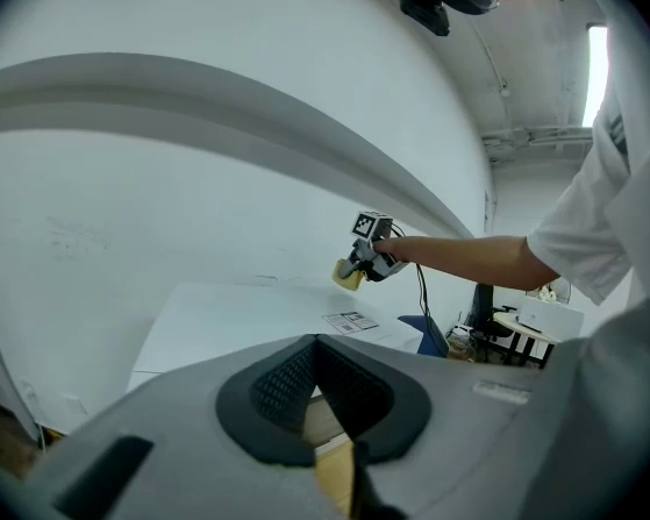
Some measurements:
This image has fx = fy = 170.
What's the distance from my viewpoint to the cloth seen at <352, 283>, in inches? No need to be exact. Maybe 19 in.
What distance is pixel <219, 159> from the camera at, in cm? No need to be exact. 41 cm from the camera.
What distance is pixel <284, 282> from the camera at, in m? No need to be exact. Roughly 0.59 m.
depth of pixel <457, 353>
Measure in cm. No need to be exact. Somewhere near 174 cm.
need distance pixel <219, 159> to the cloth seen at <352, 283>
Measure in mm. Somewhere around 524 mm.
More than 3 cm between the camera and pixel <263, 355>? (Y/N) Y
